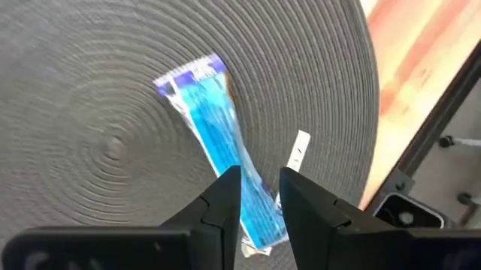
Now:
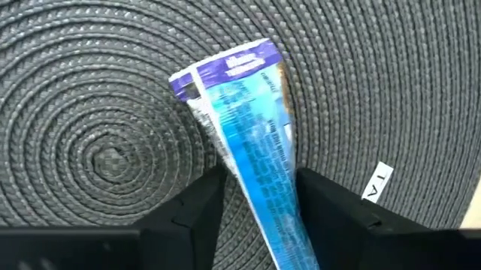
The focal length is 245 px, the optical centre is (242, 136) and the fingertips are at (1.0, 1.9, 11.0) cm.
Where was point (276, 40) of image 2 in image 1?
[220, 54]
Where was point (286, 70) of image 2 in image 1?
[229, 77]
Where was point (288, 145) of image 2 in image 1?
[235, 126]
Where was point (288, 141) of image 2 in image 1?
[234, 123]
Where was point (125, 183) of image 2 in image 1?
[126, 160]
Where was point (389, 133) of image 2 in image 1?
[303, 110]
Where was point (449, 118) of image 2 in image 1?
[344, 98]
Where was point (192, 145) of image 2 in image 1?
[170, 129]
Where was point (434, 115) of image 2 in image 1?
[333, 96]
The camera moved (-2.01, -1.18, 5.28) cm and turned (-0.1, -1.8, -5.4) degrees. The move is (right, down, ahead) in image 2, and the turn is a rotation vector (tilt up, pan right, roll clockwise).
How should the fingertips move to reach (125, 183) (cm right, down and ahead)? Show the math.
In image 1: (126, 160)
Lens distortion: small
Without the rotation = (126, 160) rotated by (0.1, 1.8, 5.4) degrees = (134, 149)
Disparity in y = 149 - 183 = -34 px
Pixels from centre = 149 - 136 = 13 px
Depth = (focal length * move down - pixels from centre * move ahead) / disparity = (245 * (-1.18) - 13 * 5.28) / (-34) = (-289.1 - 68.64) / (-34) = -357.74 / (-34) = 10.5 cm
Right of the camera = (x - centre x) * depth / focal length = (125 - 242) * 10.5 / 245 = -5.0 cm
Down from the camera = (y - centre y) * depth / focal length = (183 - 136) * 10.5 / 245 = 2.0 cm
Offset = (right, down, depth) - fingertips = (-5.0, 2.0, 10.5) - (1.0, 1.9, 11.0) = (-6.0, 0.1, -0.5) cm
Between the fingers? no
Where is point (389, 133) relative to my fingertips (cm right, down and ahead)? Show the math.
In image 1: (303, 110)
Lens distortion: small
Without the rotation = (303, 110) rotated by (0.1, 1.8, 5.4) degrees = (313, 116)
Disparity in x = 313 - 389 = -76 px
Pixels from centre = 313 - 242 = 71 px
Depth = (focal length * move right - pixels from centre * move ahead) / disparity = (245 * (-2.01) - 71 * 5.28) / (-76) = (-492.45 - 374.88) / (-76) = -867.33 / (-76) = 11.4 cm
Right of the camera = (x - centre x) * depth / focal length = (389 - 242) * 11.4 / 245 = 6.8 cm
Down from the camera = (y - centre y) * depth / focal length = (133 - 136) * 11.4 / 245 = -0.1 cm
Offset = (right, down, depth) - fingertips = (6.8, -0.1, 11.4) - (1.0, 1.9, 11.0) = (5.8, -2.0, 0.4) cm
Between the fingers? no
